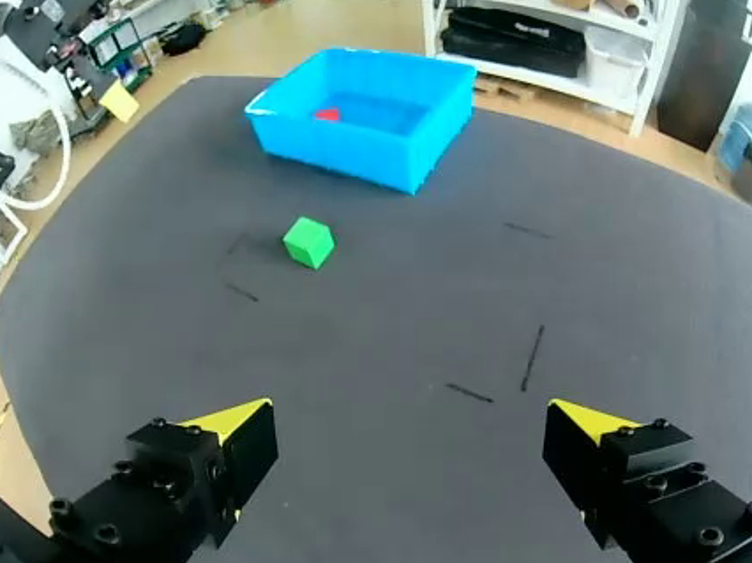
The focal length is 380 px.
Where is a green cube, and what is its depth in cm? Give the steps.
Location: (306, 240)
Endpoints: (296, 262), (322, 222)
Span in pixels = √((322 - 296)² + (262 - 222)²) = 48 px
Actual span ≈ 4.3 cm
Distance from the camera = focal length × actual span / span in pixels = 380 × 4.3 / 48 = 34.0 cm
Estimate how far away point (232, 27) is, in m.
2.708
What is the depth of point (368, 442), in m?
0.249
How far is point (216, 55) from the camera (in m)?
2.288
